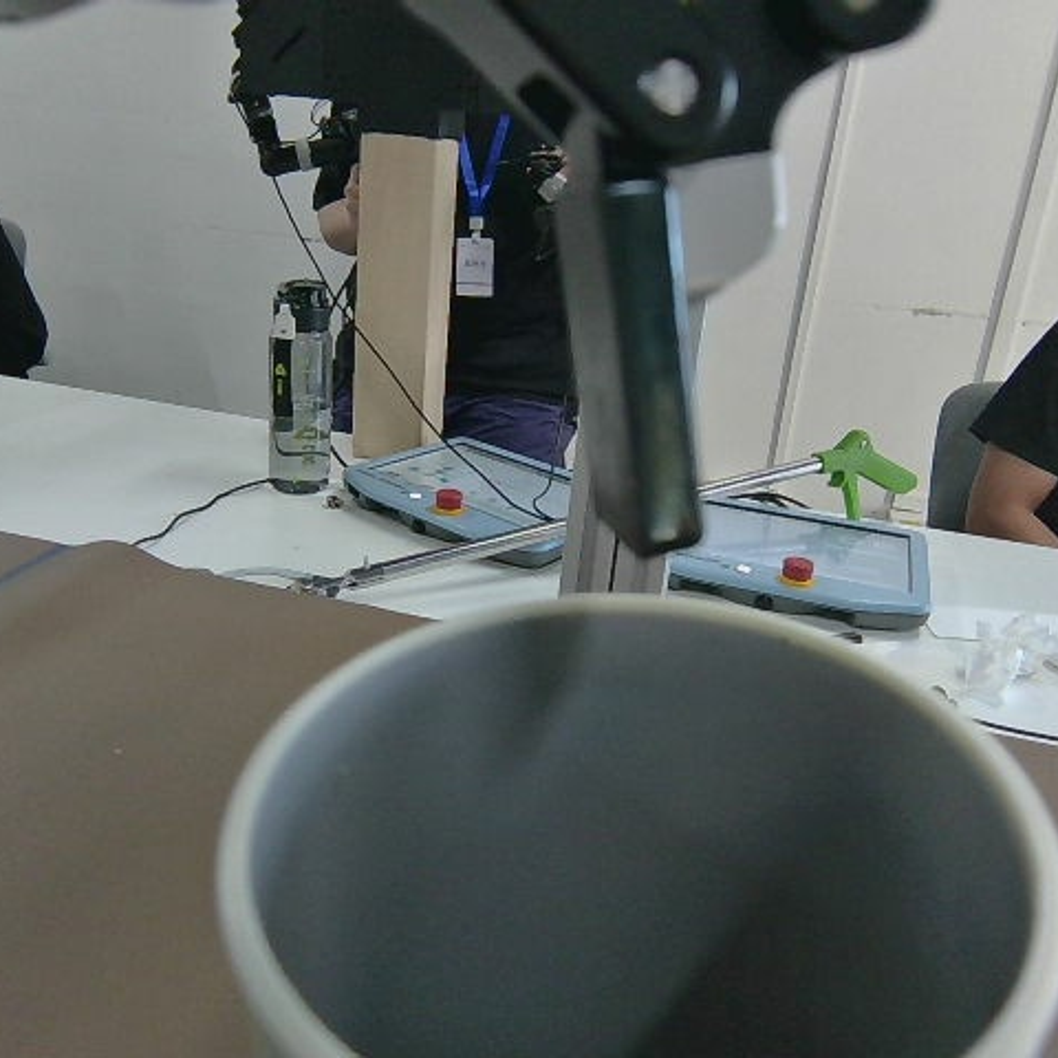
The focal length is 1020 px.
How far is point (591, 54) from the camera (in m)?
0.109
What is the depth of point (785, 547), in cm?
106.5
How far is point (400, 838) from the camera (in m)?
0.133
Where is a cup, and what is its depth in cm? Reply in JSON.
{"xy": [594, 825], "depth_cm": 14.5}
